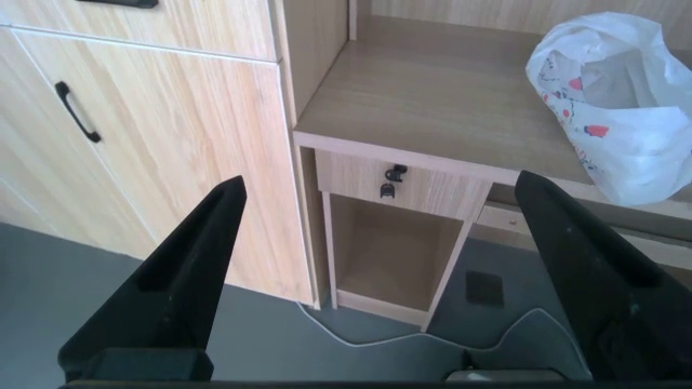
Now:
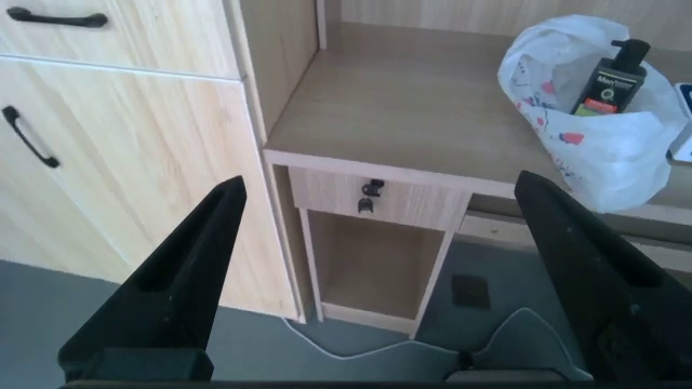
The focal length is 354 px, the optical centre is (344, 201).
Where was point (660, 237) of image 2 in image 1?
[682, 237]
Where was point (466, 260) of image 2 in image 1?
[482, 258]
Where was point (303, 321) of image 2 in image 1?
[317, 307]
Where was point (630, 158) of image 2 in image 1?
[654, 152]
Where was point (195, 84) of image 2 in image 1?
[233, 65]
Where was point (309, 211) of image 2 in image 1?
[332, 195]
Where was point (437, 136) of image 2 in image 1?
[461, 126]
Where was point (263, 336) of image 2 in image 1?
[278, 319]
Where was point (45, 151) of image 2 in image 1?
[90, 126]
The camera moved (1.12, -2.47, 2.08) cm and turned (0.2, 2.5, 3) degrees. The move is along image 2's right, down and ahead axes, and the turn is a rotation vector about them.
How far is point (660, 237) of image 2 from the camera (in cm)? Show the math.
In image 1: (682, 237)
Lens distortion: small
With the camera's turn undone = (682, 237) rotated by (-0.2, -2.5, -3) degrees = (655, 220)
Disparity in y = 220 - 237 = -17 px
Pixels from centre = 220 - 201 = 19 px
Depth = (focal length * move down - pixels from centre * move ahead) / disparity = (354 * (-2.47) - 19 * 2.08) / (-17) = (-874.38 - 39.52) / (-17) = -913.9 / (-17) = 53.8 cm
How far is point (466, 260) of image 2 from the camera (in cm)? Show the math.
In image 1: (482, 258)
Lens distortion: small
With the camera's turn undone = (482, 258) rotated by (-0.2, -2.5, -3) degrees = (467, 252)
Disparity in y = 252 - 260 = -8 px, too small to triangulate
Depth by eye ~ 115.1 cm
